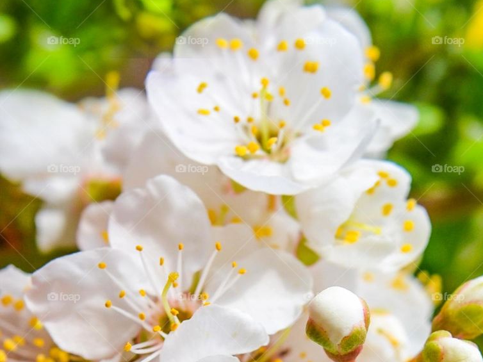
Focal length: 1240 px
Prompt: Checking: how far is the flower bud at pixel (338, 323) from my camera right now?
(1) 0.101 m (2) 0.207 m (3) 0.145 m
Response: (1) 0.101 m

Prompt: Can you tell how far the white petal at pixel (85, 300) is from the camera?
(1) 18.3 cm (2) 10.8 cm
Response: (2) 10.8 cm

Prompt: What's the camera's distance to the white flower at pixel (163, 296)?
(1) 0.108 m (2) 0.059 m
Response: (1) 0.108 m

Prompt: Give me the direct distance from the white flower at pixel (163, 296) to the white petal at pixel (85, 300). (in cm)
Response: 0.7 cm.

